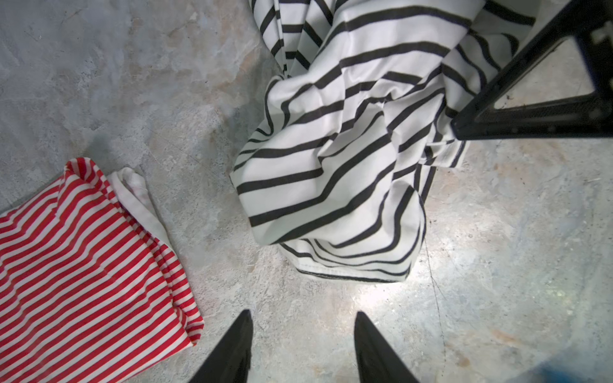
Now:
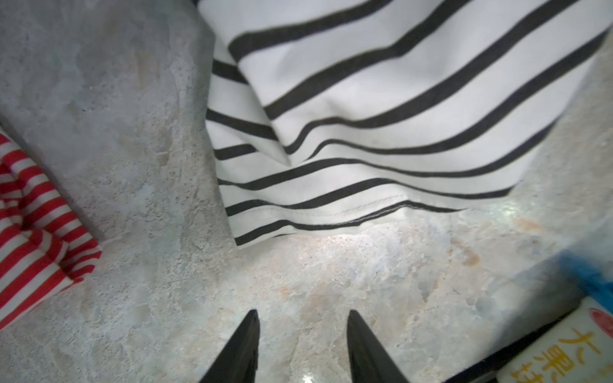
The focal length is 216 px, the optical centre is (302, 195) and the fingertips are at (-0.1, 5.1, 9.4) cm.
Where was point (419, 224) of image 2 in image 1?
[417, 328]
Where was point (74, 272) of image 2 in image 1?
[191, 337]
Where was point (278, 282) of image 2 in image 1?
[312, 361]
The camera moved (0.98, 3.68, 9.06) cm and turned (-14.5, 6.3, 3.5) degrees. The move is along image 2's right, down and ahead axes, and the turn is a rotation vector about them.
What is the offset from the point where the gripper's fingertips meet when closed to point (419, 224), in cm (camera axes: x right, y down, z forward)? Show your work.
Same point in image 1: (417, 328)
Lens distortion: small
With the camera's turn undone = (417, 328) rotated by (14.5, -6.3, -3.5) degrees = (383, 252)
Shift in x = 383 - 419 = -36 px
Pixels from centre = 383 - 302 = 81 px
Depth = (focal length * move right - pixels from centre * move ahead) / shift = (216 * 0.98 - 81 * 9.06) / (-36) = (211.68 - 733.86) / (-36) = -522.18 / (-36) = 14.5 cm
Right of the camera ~ 7.9 cm
Down from the camera ~ 1.8 cm
From the fingertips = (right, down, depth) - fingertips = (7.9, 1.8, 14.5) - (-0.1, 5.1, 9.4) = (8.0, -3.3, 5.1) cm
Between the fingers? no
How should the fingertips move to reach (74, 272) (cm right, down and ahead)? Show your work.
Same point in image 1: (191, 337)
Lens distortion: small
With the camera's turn undone = (191, 337) rotated by (14.5, -6.3, -3.5) degrees = (183, 281)
Shift in x = 183 - 74 = 109 px
Pixels from centre = 183 - 302 = -119 px
Depth = (focal length * move right - pixels from centre * move ahead) / shift = (216 * 0.98 - (-119) * 9.06) / 109 = (211.68 - (-1078.14)) / 109 = 1289.82 / 109 = 11.8 cm
Right of the camera ~ -12.5 cm
Down from the camera ~ 3.9 cm
From the fingertips = (right, down, depth) - fingertips = (-12.5, 3.9, 11.8) - (-0.1, 5.1, 9.4) = (-12.4, -1.2, 2.4) cm
Between the fingers? no
